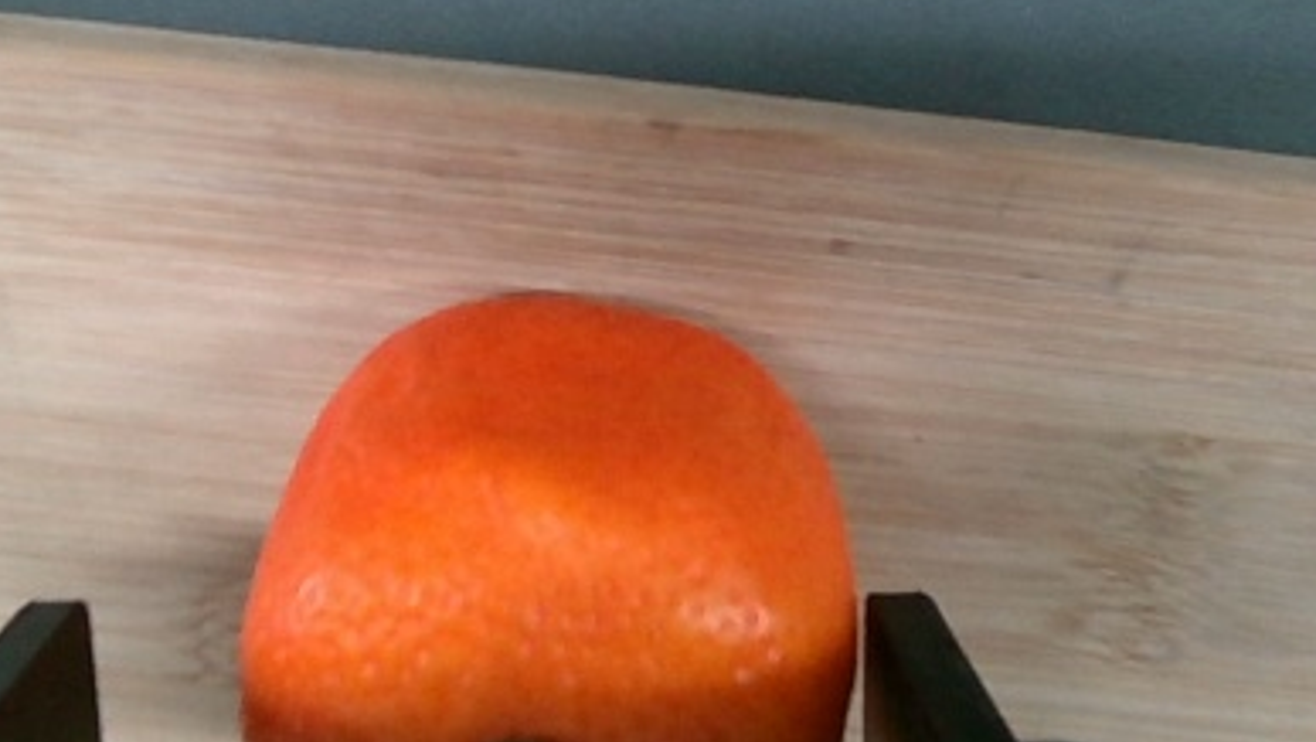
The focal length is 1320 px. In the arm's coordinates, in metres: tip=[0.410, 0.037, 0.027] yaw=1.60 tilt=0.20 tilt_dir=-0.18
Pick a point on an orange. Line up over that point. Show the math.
Orange: pixel (552, 624)
Spot straight below the gripper: (485, 683)
Error right in the image: about 0.011 m
Error up in the image: about 0.032 m
Image right, in the arm's axes = (cos(yaw), sin(yaw)) = (cos(1.60), sin(1.60)) = (-0.029, 1.000)
Image up, in the arm's axes = (-sin(yaw), cos(yaw)) = (-1.000, -0.029)
Move = error right * image right + error up * image up = 0.011 * (-0.029, 1.000) + 0.032 * (-1.000, -0.029) = (-0.032, 0.010) m
Goal = tip + move = (0.410, 0.037) + (-0.032, 0.010) = (0.378, 0.047) m
Length of the move = sqrt((-0.032)^2 + 0.010^2) = 0.034 m
Lined up before the move (within 0.02 m)? 0.034 >= 0.02, so no
